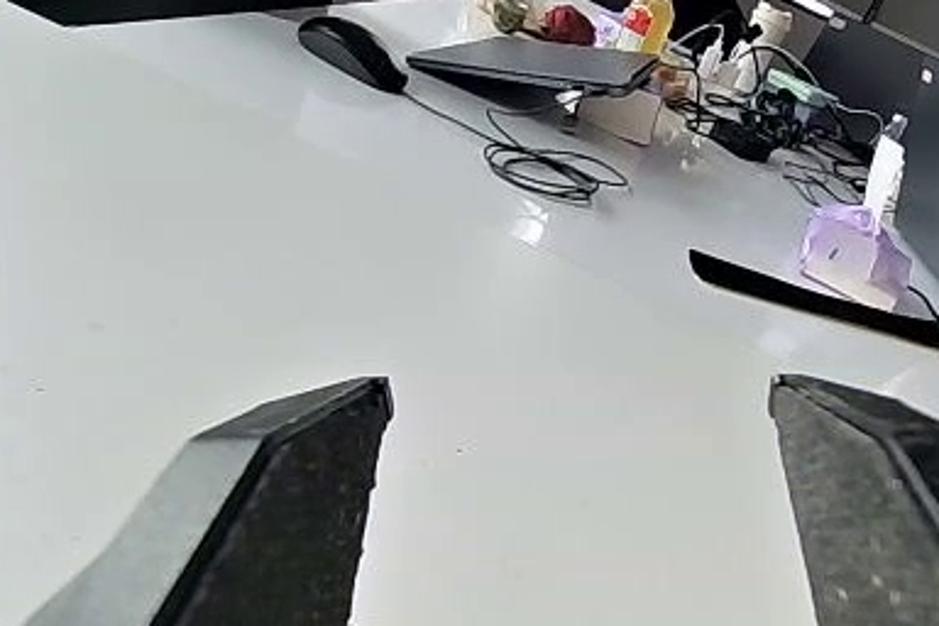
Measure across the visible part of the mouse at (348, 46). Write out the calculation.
Actual span ≈ 10.4 cm
Endpoints: (305, 22), (407, 79)
Apparent span = √((407 - 305)² + (79 - 22)²) = 117 px
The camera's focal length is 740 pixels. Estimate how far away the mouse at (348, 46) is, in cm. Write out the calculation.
Distance from the camera = focal length × actual span / apparent span = 740 × 10.4 / 117 = 65.8 cm
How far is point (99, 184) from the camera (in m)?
0.37
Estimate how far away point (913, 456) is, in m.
0.07
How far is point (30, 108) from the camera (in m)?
0.40
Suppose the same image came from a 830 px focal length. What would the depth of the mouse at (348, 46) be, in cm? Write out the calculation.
Distance from the camera = focal length × actual span / apparent span = 830 × 10.4 / 117 = 73.8 cm
